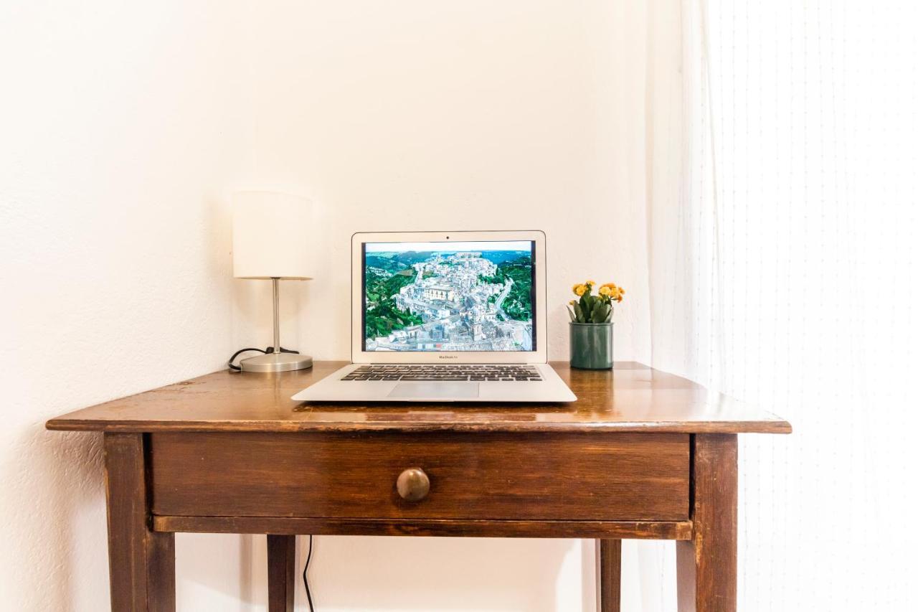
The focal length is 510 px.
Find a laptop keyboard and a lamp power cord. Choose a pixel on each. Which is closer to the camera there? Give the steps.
Laptop keyboard: pixel (445, 373), depth ≈ 66.5 cm
Lamp power cord: pixel (256, 350), depth ≈ 82.9 cm
Depths: 66.5 < 82.9
Closer: laptop keyboard
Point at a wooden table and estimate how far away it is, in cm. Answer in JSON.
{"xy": [438, 472], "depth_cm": 50.4}
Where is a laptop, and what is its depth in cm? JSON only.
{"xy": [447, 320], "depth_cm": 75.3}
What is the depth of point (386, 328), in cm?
76.0
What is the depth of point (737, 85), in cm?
68.1
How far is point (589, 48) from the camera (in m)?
0.850
